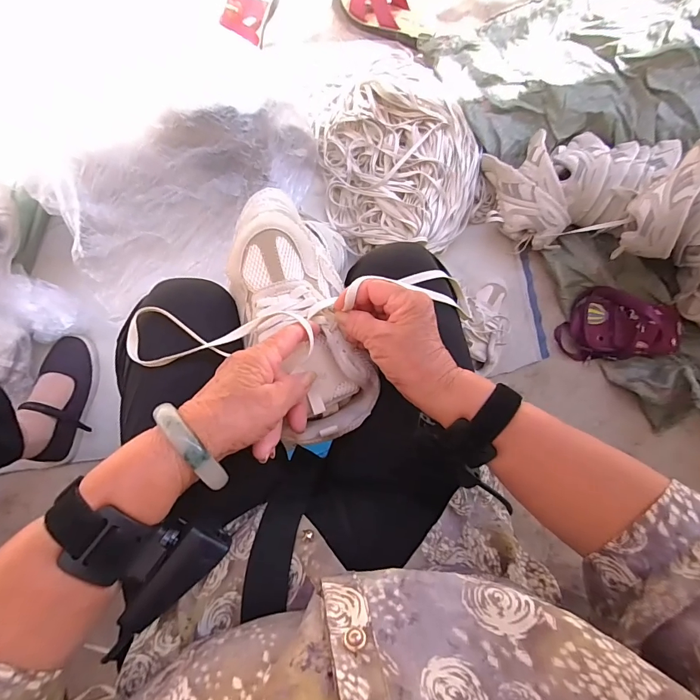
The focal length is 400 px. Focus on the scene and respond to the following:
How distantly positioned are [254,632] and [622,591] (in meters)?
0.220

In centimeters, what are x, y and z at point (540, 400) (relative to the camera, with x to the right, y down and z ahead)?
(41.0, 10.8, 85.4)

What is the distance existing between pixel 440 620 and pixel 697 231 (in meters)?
0.806

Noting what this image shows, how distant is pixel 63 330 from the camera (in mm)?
709

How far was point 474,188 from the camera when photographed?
80.7cm

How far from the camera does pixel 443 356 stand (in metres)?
0.297

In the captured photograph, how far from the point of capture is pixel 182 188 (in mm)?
573

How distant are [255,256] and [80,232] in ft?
1.121

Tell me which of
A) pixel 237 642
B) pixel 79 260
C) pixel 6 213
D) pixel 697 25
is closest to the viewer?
pixel 237 642

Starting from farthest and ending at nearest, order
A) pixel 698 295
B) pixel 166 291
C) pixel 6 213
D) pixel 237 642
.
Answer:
pixel 698 295 > pixel 6 213 > pixel 166 291 > pixel 237 642

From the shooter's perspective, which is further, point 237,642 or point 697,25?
point 697,25

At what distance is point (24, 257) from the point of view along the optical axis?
2.431 feet

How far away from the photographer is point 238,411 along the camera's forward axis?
252 mm

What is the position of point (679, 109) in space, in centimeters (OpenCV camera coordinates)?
(72.6, -53.0, 87.4)

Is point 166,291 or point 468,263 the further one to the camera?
point 468,263

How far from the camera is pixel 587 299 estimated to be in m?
0.875

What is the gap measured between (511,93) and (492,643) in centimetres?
100.2

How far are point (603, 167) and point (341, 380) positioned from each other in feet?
2.356

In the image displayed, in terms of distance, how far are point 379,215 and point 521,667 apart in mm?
715

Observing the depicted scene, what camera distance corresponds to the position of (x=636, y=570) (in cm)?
23.3

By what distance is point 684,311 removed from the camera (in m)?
0.828

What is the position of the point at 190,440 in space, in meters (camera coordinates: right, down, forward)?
(-0.096, 0.055, 0.238)
